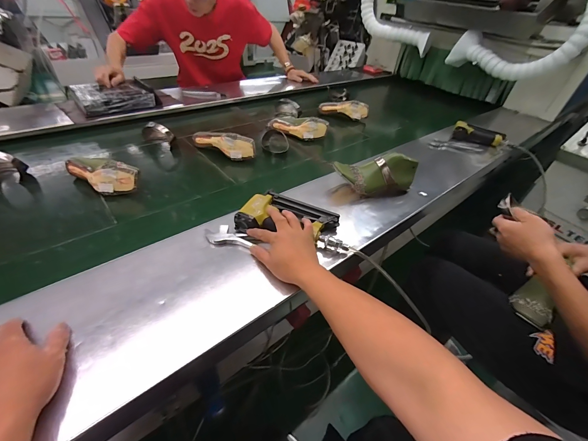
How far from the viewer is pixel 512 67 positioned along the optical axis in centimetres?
134.3

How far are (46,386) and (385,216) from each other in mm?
657

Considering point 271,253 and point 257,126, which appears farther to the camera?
point 257,126

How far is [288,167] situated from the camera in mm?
932

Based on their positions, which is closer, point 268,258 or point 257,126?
point 268,258

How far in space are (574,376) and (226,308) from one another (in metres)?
0.702

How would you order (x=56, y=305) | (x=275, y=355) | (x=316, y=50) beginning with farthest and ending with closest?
(x=316, y=50), (x=275, y=355), (x=56, y=305)

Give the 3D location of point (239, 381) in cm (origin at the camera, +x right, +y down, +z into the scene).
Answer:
(-18.9, 55.4, 94.4)

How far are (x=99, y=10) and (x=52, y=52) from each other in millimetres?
360

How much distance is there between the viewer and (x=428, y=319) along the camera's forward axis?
0.823 m

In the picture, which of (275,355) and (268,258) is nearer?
(268,258)

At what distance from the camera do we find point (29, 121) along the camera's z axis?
3.740ft

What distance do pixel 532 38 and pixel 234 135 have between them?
1.533 meters

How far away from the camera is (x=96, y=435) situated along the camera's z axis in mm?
361

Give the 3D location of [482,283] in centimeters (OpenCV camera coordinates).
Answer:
(48.8, 16.4, 71.1)

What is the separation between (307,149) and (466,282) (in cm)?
63.5

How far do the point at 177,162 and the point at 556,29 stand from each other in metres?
1.919

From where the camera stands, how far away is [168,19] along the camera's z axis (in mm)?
1245

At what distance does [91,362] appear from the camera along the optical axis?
0.368 meters

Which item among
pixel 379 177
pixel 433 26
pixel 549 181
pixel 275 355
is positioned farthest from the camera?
pixel 433 26

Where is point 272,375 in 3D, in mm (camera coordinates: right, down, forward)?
(-79, 566, 997)

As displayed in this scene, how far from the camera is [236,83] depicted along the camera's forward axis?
5.206 feet

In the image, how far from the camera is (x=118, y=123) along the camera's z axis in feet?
3.376
